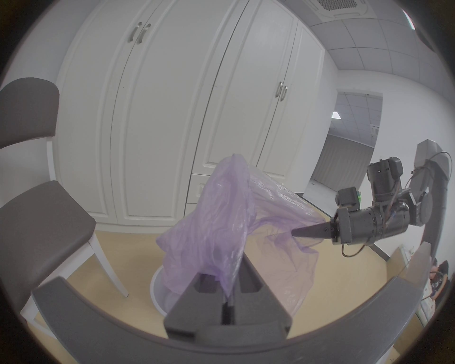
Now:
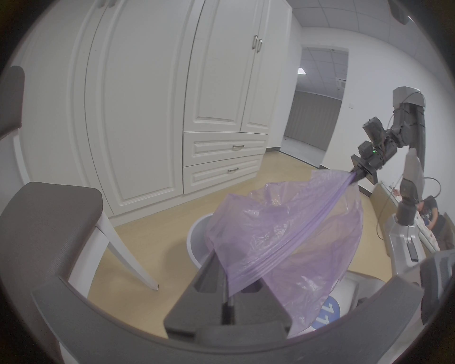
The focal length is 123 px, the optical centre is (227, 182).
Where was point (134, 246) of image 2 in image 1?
[124, 255]
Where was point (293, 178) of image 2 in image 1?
hidden
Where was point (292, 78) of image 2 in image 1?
[324, 123]
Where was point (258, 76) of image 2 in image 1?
[279, 125]
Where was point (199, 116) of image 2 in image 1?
[209, 161]
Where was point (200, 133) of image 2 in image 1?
[207, 176]
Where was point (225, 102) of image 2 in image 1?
[239, 150]
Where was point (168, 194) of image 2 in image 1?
[168, 222]
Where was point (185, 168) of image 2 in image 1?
[188, 204]
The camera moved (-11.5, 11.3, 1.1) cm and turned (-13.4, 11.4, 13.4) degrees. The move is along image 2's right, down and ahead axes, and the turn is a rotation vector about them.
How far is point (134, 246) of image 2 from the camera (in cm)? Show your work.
Match in image 1: (124, 255)
Lens distortion: too large to triangulate
Estimated depth ≈ 44.7 cm
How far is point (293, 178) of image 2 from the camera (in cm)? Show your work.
Match in image 1: hidden, so can't triangulate
Estimated depth ≈ 143.6 cm
